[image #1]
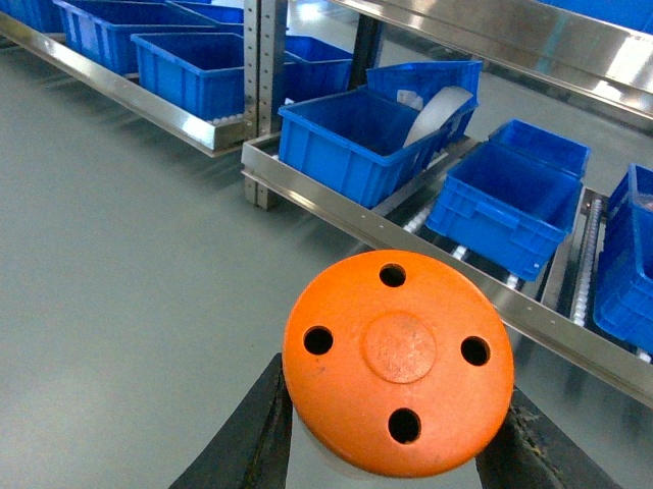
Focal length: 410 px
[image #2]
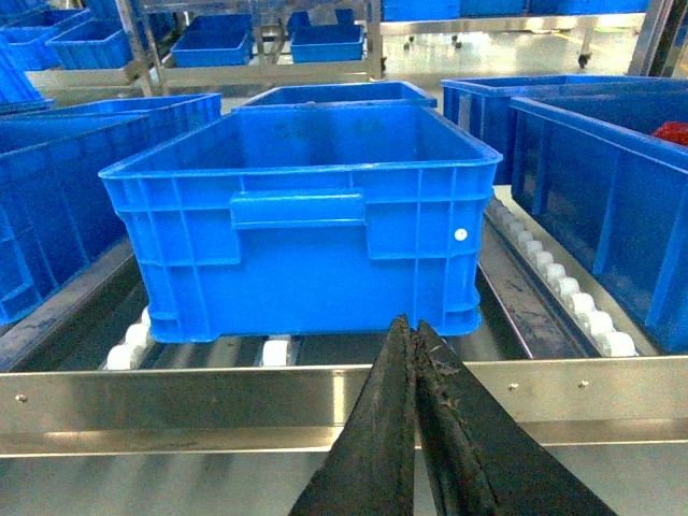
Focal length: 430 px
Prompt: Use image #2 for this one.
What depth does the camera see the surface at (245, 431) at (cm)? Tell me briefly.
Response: 35.4 cm from the camera.

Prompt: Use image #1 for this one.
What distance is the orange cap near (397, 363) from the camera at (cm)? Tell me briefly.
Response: 7.1 cm, roughly.

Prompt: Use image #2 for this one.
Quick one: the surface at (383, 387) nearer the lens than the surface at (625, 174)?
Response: Yes

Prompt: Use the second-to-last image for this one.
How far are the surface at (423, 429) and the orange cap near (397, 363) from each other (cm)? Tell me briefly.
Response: Looks like 1.1 cm.

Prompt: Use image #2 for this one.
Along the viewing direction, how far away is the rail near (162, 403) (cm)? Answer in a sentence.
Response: The depth is 34.6 cm.

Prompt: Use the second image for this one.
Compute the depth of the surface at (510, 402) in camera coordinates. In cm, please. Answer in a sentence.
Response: The surface at (510, 402) sits about 35.1 cm away.

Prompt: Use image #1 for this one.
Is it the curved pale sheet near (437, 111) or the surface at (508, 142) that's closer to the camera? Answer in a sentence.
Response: The curved pale sheet near (437, 111) is closest.

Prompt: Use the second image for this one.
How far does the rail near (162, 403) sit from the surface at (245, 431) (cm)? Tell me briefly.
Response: Approximately 7.0 cm.

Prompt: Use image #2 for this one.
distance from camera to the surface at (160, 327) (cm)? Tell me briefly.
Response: Depth: 39.0 cm.

